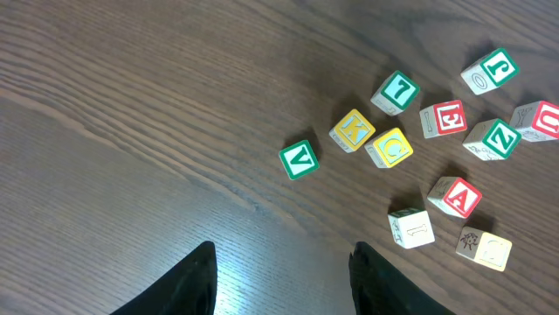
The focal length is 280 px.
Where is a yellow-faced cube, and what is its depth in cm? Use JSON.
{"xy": [352, 131], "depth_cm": 27.1}
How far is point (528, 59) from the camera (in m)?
0.307
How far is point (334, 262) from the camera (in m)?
0.295
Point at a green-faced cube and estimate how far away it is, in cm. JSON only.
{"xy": [298, 157], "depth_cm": 26.9}
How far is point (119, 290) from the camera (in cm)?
29.1
